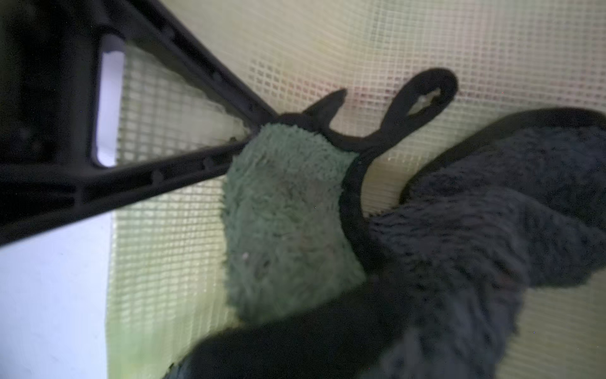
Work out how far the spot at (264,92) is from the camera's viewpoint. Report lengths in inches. 3.5 inches.
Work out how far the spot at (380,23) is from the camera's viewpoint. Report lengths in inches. 3.8 inches.
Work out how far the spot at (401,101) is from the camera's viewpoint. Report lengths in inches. 3.6 inches.
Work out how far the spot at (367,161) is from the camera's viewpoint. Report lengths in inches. 3.6 inches.
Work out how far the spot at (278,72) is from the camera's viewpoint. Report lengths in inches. 3.6 inches.
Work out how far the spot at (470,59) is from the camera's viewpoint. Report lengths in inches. 3.6 inches.
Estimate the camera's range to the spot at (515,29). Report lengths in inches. 3.5 inches.
